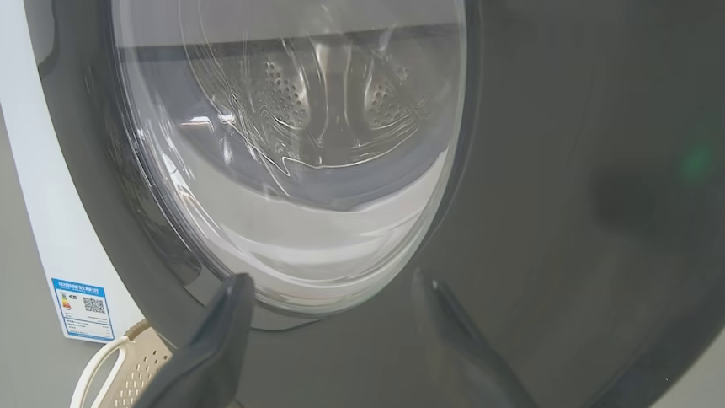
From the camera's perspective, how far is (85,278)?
0.486 meters

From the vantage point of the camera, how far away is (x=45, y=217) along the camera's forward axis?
0.442 metres

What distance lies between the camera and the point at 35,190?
424 mm

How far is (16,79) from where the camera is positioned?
36.5 centimetres

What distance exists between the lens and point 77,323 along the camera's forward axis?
0.525 meters

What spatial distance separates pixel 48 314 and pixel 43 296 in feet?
0.129

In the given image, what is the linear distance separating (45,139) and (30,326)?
13.00 inches

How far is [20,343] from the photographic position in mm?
535

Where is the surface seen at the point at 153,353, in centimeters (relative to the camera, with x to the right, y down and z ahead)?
(-24.9, 17.9, 48.2)

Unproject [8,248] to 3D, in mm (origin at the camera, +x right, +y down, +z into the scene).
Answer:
(-600, 75, 669)

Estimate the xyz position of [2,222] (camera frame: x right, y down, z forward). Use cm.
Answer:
(-65.5, 3.3, 71.6)

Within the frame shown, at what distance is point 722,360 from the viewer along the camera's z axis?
33.46 inches

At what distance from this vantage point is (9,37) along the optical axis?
1.132 ft

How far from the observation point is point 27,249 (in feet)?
2.209
